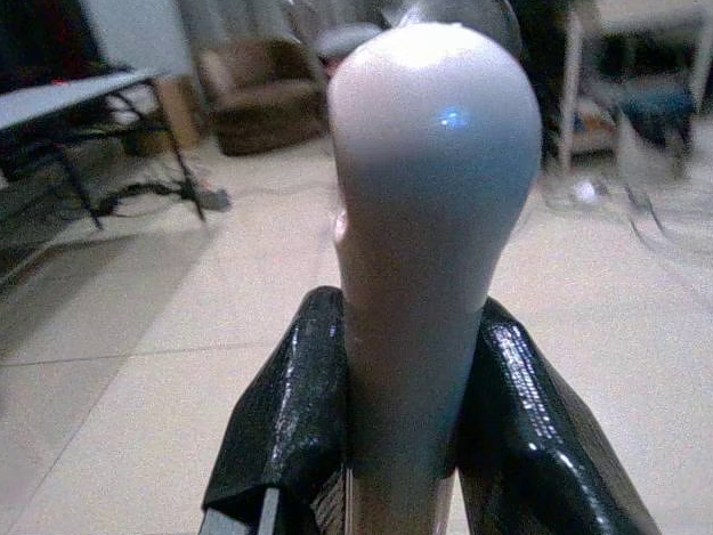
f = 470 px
[request] Say the depth of point 334,391. (Unit: inches) Leave out the unit.
[reply] 2.4
[request] Point 362,521 — depth, in inches? Leave out the unit.
[reply] 3.4
[request] Please tell me the depth of point 528,377 as seen from the camera. (Unit: inches) Leave out the unit.
[reply] 2.5
[request] How far is it from point 324,326 over to point 362,521, in inches? Leave out the unit.
[reply] 1.7
[request] In the actual world, point 350,308 is how far from point 363,375, in inches? Leave out the unit.
[reply] 0.4
[request] how far away is point 363,375 from the camera in this shot
(Unit: inches) Leave out the unit.
[reply] 2.6
[request] i need the depth for point 324,326
(Unit: inches) Leave out the unit.
[reply] 2.7
